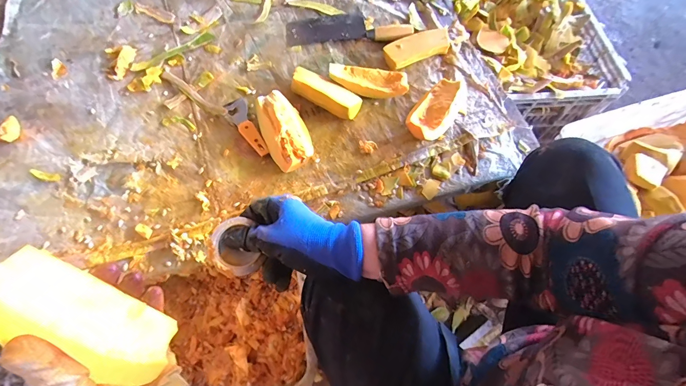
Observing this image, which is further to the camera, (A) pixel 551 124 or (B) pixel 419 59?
(A) pixel 551 124

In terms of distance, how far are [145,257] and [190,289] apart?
0.134 meters

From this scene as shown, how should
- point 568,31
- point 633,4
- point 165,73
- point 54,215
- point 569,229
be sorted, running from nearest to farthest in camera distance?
point 569,229 < point 54,215 < point 165,73 < point 568,31 < point 633,4

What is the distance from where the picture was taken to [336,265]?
33.4cm

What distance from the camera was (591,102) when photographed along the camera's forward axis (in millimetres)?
750

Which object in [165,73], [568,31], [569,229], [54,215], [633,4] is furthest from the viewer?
[633,4]

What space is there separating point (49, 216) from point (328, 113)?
0.494 meters

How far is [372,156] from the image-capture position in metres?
0.604

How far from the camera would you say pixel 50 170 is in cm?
56.5

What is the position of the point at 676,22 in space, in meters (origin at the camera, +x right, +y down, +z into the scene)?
(1.200, -0.613, 1.202)

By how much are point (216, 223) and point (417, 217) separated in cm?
34.6

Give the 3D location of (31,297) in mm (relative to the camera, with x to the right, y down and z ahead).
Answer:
(-229, 77, 245)

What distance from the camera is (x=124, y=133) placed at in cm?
61.1

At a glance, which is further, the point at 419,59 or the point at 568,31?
the point at 568,31

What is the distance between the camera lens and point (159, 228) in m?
0.533

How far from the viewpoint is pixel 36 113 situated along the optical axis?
61.4cm

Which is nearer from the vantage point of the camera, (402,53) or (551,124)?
(402,53)

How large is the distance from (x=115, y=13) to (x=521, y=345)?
966mm

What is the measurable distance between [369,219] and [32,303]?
420mm

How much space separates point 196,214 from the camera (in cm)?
54.6

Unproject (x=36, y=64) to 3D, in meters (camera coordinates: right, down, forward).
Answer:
(-0.611, -0.256, 0.665)

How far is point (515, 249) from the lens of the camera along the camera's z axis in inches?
11.67

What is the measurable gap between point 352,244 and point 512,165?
0.425m
